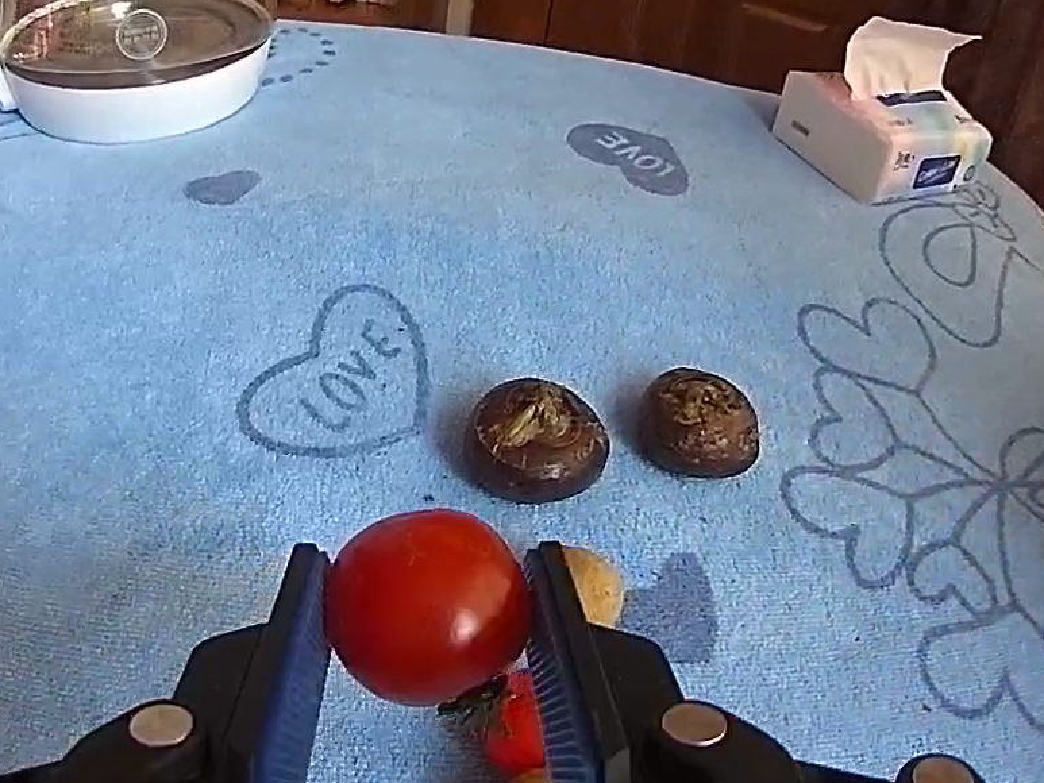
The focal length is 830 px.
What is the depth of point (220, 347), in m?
0.272
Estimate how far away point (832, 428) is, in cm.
27.8
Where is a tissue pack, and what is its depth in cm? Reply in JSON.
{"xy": [881, 124], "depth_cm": 41.0}
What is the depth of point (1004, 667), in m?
0.199
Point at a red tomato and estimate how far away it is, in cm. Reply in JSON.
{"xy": [423, 600], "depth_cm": 10.8}
